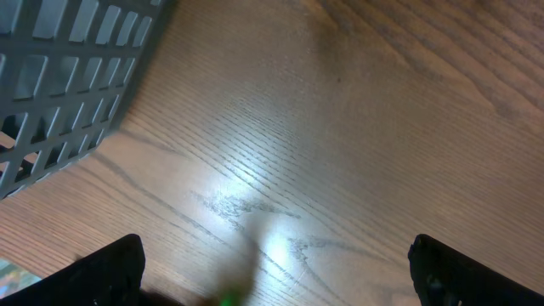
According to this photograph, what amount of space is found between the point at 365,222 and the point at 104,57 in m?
0.279

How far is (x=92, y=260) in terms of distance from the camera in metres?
0.075

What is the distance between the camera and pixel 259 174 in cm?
29.8

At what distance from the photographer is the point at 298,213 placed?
30.3 centimetres

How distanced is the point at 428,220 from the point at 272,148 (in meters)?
0.179

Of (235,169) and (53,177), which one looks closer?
(235,169)

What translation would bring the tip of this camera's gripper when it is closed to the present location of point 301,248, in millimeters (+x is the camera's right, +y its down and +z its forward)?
(32, 75, 219)

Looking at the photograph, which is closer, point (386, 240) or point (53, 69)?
point (53, 69)

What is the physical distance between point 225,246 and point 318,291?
0.400 ft

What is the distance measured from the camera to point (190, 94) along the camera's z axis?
28.6 cm

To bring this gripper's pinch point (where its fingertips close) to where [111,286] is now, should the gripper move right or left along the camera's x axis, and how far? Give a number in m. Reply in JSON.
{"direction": "left", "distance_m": 0.048}

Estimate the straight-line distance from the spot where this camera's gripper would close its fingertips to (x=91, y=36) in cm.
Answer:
17.2

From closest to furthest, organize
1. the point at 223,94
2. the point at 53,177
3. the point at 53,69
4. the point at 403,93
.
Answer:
the point at 53,69, the point at 403,93, the point at 223,94, the point at 53,177

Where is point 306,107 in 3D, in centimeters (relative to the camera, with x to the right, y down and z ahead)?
(3.2, -4.5, 27.3)

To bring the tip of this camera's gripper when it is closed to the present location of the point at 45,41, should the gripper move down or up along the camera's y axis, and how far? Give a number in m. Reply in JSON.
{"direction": "up", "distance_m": 0.092}

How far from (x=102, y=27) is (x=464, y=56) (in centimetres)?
28.6

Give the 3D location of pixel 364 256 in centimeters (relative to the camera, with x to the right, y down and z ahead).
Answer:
(10.0, 11.4, 30.6)

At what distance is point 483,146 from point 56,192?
482mm

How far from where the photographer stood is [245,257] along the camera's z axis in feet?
1.076

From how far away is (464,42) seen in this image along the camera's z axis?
0.784ft

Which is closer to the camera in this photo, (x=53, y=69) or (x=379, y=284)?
(x=53, y=69)

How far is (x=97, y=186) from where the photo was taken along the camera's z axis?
0.332m

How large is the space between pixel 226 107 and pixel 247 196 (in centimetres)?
10.0

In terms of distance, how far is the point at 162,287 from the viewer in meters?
0.359

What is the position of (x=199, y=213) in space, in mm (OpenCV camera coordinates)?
(-87, 70, 322)

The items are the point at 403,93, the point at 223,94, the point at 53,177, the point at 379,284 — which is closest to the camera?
the point at 403,93

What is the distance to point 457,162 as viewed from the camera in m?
0.266
